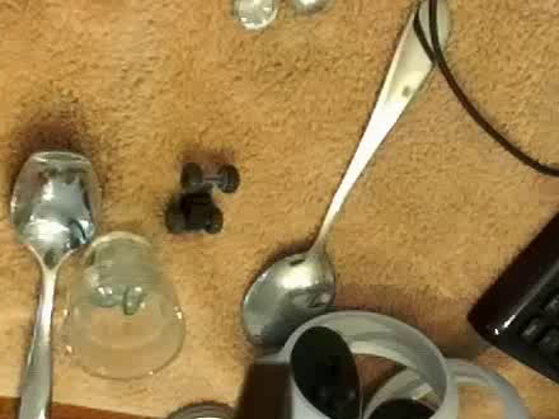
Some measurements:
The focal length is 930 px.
est. distance the spot at (x=414, y=333) to the spot at (x=316, y=78) (millimeters) ... 143
distance camera to the spot at (x=414, y=333) (millimeters) ... 479
the spot at (x=520, y=417) observed depth (millimeters) ... 465
the spot at (x=281, y=413) camera distance (millimeters) ... 136
the spot at (x=488, y=217) z-depth (millimeters) ... 479
depth to the spot at (x=248, y=386) (millimeters) ... 143
range the spot at (x=281, y=413) to the spot at (x=520, y=417) (millimeters) ... 359
depth of the spot at (x=289, y=127) (millimeters) ... 439
